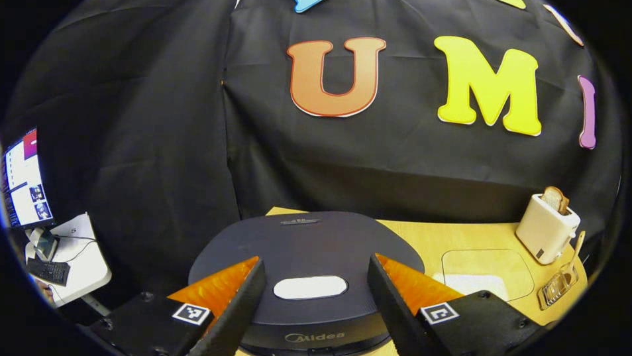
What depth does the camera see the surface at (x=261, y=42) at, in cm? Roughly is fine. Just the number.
57
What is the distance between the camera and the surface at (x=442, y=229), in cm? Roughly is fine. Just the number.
53
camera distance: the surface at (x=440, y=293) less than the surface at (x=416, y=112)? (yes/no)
Yes
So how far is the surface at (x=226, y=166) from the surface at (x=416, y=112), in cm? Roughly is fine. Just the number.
66
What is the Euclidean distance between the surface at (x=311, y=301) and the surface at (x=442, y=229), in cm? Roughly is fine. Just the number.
56
